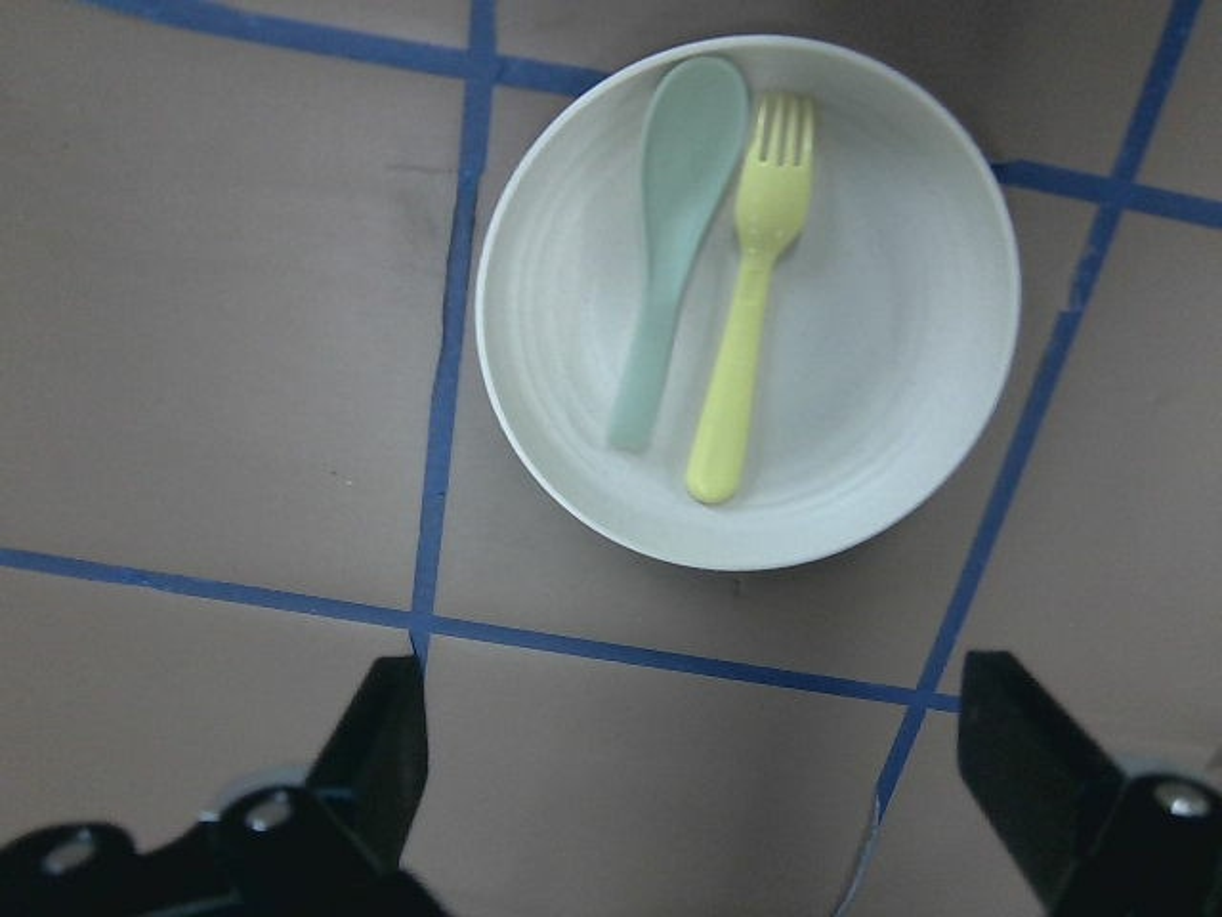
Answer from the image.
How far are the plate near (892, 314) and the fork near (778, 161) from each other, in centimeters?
Approx. 8.0 cm.
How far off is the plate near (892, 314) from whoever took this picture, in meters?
Approx. 0.351 m.
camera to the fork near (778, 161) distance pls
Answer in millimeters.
Approx. 311 mm.
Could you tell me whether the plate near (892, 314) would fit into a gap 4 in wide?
Nope.
